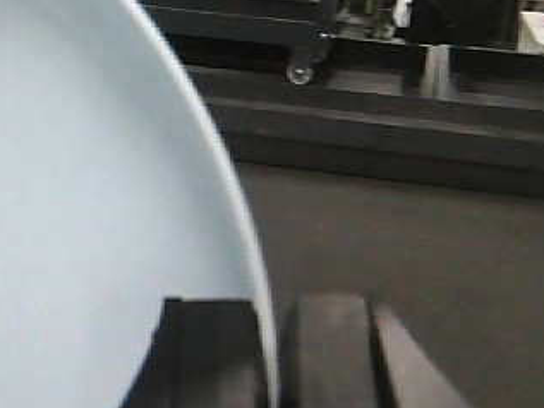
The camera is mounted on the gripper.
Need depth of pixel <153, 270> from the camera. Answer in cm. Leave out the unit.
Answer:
15.0
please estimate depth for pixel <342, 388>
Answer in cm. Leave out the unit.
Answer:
9.4
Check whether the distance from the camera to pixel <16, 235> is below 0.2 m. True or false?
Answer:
True.
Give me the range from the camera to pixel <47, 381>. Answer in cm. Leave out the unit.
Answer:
16.0
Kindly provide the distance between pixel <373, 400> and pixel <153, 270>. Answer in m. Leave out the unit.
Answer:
0.067
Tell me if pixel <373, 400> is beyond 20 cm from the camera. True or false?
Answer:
False.
